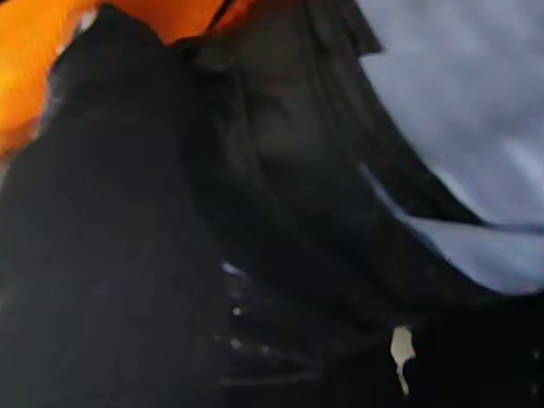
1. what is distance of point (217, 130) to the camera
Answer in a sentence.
From where the picture was taken, point (217, 130) is about 3 inches away.
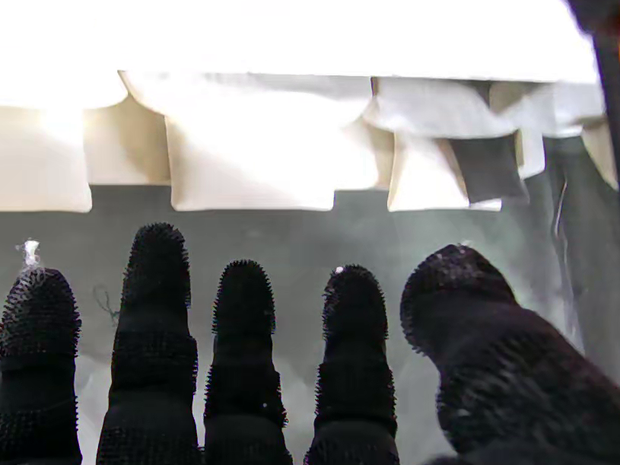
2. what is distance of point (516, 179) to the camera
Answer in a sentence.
From where the picture was taken, point (516, 179) is about 41 inches away.
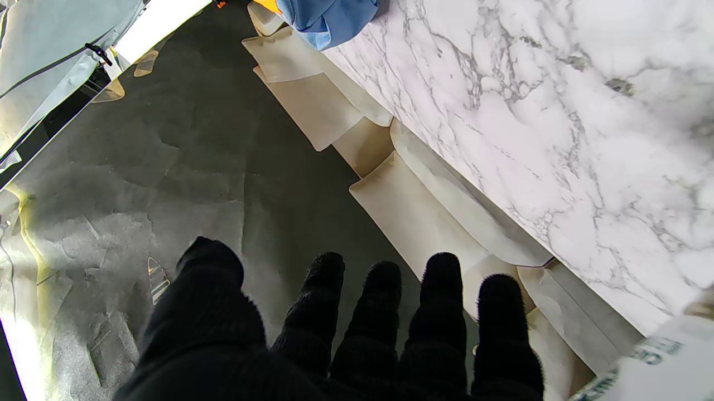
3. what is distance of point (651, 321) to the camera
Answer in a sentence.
From where the picture was taken, point (651, 321) is about 12 inches away.
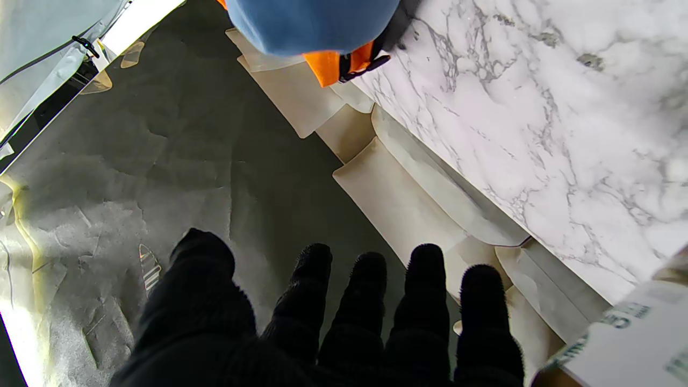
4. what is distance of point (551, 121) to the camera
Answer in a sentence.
From where the picture was taken, point (551, 121) is about 8 inches away.
